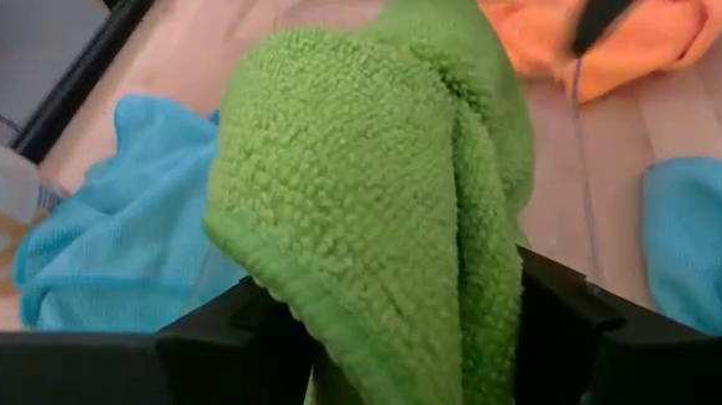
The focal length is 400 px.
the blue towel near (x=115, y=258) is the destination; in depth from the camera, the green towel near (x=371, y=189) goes farther
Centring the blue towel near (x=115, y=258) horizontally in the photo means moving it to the right.
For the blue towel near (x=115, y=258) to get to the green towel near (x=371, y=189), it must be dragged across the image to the right.
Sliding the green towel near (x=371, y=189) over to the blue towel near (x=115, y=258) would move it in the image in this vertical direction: down.
